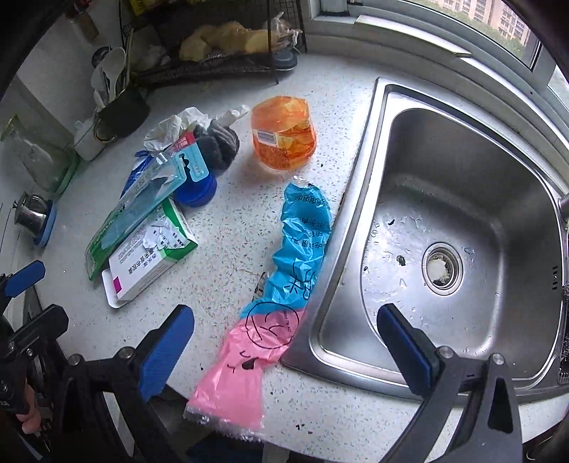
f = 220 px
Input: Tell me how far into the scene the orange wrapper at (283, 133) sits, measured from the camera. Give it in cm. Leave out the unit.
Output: 16.6
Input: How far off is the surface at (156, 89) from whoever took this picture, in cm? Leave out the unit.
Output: 35.0
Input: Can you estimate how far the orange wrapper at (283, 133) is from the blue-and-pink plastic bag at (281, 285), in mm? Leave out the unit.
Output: 124
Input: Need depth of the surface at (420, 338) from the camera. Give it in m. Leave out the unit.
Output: 0.069
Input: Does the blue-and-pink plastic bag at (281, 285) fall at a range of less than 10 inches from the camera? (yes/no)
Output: yes
